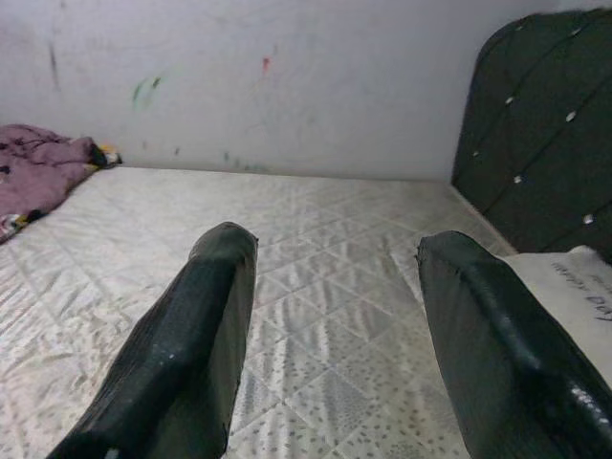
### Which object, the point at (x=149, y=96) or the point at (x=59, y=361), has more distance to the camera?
the point at (x=149, y=96)

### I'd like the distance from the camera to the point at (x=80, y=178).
approximately 4.3 feet

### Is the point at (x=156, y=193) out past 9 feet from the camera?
no

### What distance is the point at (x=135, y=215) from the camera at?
approximately 3.6 feet

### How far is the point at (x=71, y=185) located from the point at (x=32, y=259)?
approximately 1.4 feet

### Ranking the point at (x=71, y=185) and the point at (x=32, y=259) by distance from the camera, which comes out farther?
the point at (x=71, y=185)

